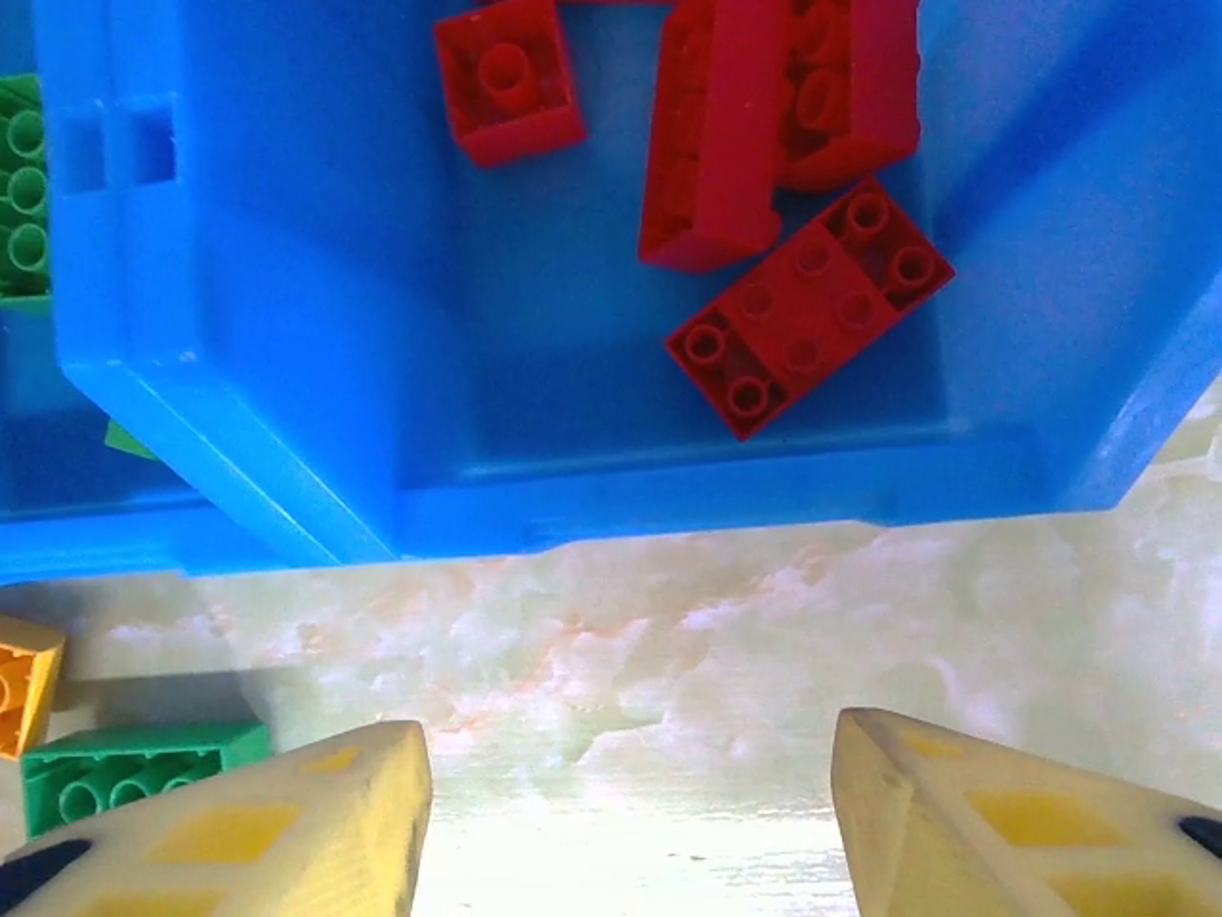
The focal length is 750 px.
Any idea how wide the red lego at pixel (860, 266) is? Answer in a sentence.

The width across the red lego at pixel (860, 266) works out to 3.1 cm.

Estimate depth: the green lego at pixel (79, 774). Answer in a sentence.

From where the picture was taken, the green lego at pixel (79, 774) is about 21.3 cm away.

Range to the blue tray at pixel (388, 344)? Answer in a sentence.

The blue tray at pixel (388, 344) lies at roughly 15.9 cm from the camera.

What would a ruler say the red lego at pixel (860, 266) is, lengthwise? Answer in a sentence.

Taking its longest dimension, the red lego at pixel (860, 266) measures about 6.3 cm.

